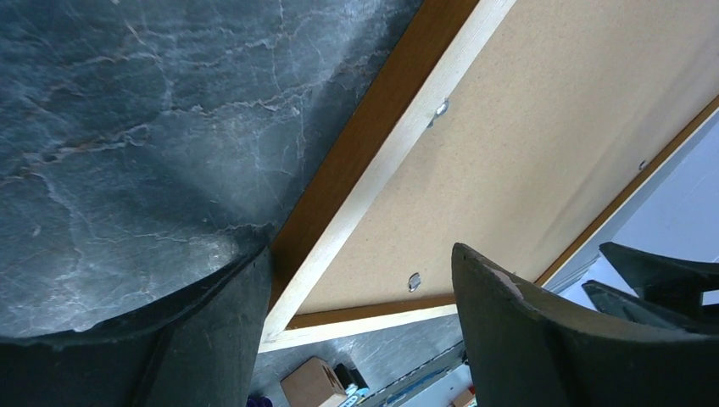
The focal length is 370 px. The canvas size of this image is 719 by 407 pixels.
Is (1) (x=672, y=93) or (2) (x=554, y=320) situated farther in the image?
(1) (x=672, y=93)

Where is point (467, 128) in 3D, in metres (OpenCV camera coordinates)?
(0.045, -0.034, 0.162)

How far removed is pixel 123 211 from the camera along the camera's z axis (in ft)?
0.35

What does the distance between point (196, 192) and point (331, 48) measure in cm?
6.2

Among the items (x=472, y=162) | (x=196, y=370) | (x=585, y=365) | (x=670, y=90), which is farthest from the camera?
(x=670, y=90)

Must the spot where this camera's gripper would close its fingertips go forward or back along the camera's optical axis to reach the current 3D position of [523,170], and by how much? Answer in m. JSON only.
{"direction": "forward", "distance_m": 0.085}

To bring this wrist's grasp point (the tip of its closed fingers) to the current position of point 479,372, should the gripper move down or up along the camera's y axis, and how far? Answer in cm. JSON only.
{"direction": "down", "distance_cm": 3.2}

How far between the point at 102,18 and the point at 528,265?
0.44 m

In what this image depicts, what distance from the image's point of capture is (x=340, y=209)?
13.3 centimetres

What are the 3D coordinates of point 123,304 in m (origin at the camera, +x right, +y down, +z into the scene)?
(-0.087, 0.036, 0.130)

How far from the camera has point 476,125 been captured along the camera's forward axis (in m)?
0.17

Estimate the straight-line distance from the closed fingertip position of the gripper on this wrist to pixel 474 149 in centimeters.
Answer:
7.7

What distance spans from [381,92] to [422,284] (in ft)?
0.54

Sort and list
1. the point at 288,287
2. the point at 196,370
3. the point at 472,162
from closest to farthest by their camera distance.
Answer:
the point at 196,370
the point at 288,287
the point at 472,162

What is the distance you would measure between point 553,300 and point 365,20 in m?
0.09

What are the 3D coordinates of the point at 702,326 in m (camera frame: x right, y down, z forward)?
(0.270, 0.097, 0.291)

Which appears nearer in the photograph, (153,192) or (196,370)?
(196,370)

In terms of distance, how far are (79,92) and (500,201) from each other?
0.23m

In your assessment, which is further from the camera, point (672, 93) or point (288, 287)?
point (672, 93)

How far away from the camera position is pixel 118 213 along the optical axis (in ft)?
0.35

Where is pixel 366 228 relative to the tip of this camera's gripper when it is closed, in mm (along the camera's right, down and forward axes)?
(3, -8, 16)

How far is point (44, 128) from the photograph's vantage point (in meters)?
0.08

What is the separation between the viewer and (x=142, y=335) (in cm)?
6.2

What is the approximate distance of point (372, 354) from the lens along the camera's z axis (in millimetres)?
326

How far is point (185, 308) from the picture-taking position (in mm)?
83

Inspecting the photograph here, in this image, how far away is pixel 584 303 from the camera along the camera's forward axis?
821 mm

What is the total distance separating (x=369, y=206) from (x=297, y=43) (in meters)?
0.06
